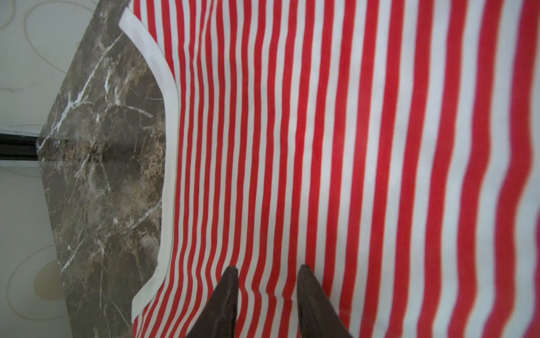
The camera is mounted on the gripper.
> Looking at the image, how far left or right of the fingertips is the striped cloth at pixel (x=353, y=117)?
4.2 cm to the right.
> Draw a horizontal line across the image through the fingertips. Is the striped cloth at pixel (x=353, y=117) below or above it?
Above.
